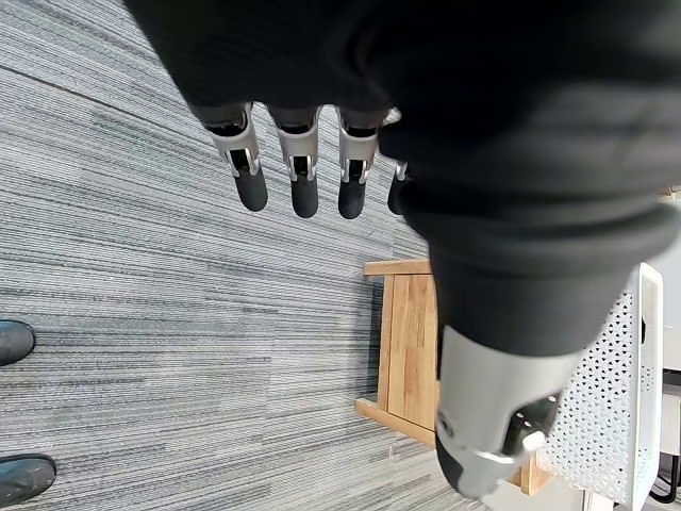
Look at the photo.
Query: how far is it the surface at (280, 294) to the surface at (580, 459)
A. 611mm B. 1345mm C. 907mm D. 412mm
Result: A
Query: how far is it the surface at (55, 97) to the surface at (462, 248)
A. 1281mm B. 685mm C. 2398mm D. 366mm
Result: B
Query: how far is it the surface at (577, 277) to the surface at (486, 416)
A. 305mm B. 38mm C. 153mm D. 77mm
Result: B
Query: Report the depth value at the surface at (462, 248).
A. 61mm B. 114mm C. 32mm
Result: A
